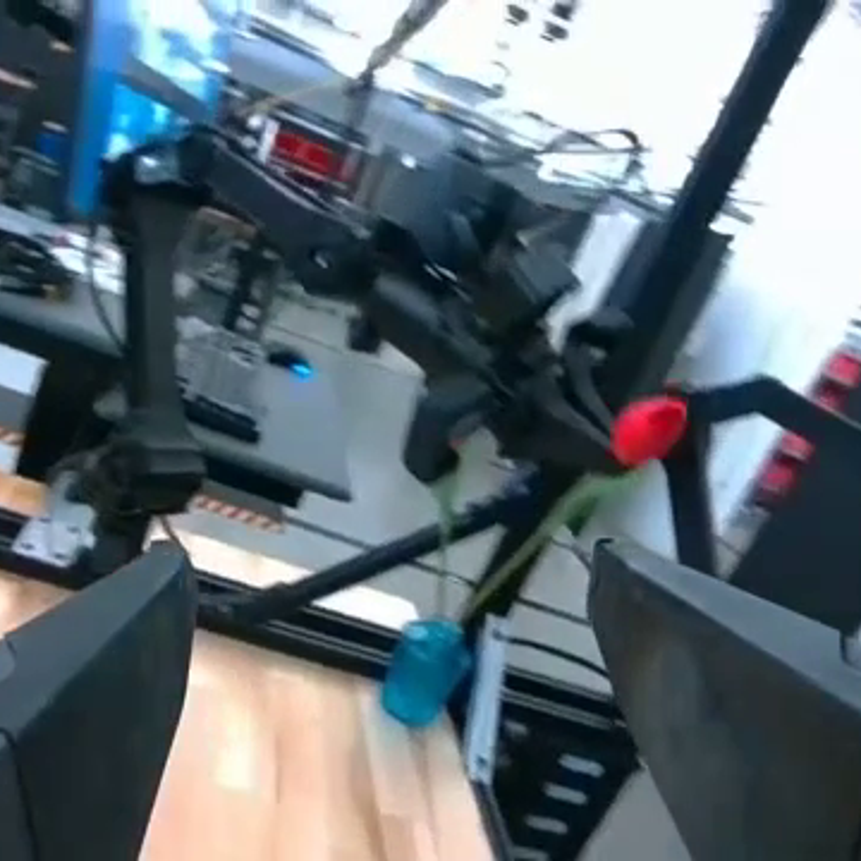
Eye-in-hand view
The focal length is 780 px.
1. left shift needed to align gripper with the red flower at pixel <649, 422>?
nope
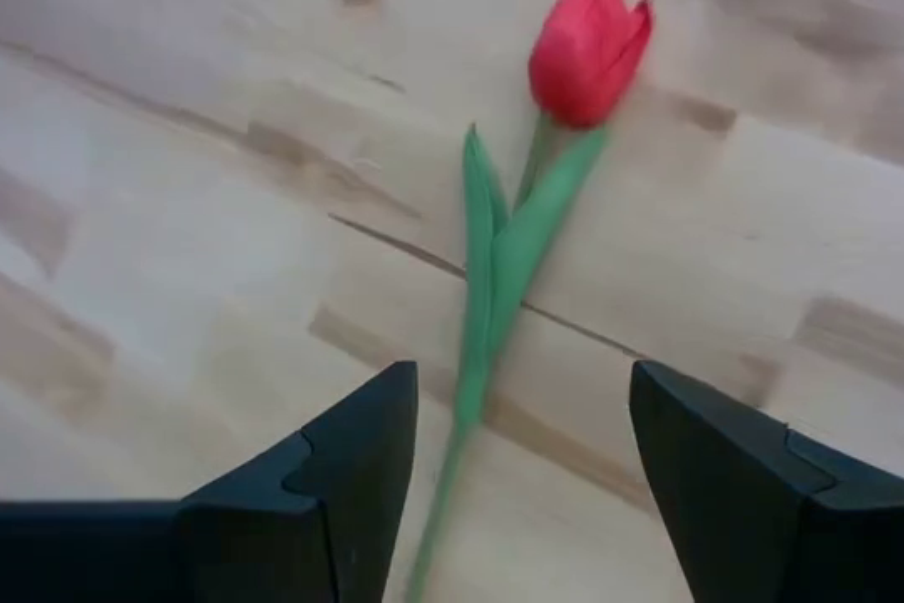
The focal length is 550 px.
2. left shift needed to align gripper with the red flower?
nope
